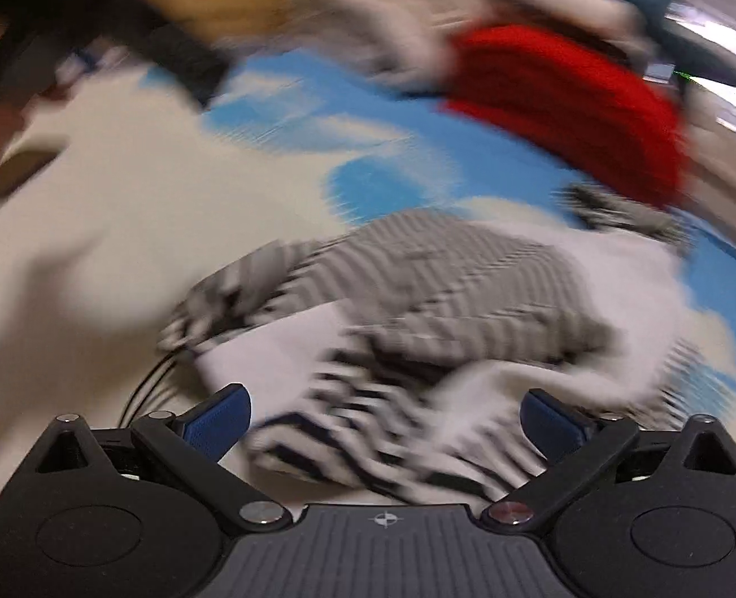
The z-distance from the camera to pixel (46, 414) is 214 millimetres.
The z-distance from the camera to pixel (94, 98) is 628 millimetres.
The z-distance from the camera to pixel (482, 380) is 230 millimetres.
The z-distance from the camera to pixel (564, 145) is 800 millimetres.
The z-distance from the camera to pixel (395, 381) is 235 millimetres.
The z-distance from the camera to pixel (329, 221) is 447 millimetres.
